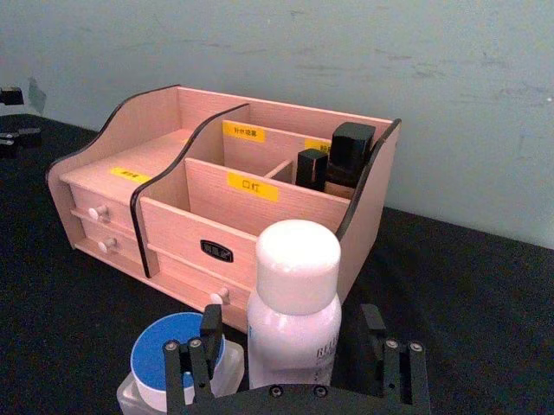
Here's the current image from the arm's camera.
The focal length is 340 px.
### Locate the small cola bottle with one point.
I don't see the small cola bottle anywhere in the frame.

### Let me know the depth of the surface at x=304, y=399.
10.1cm

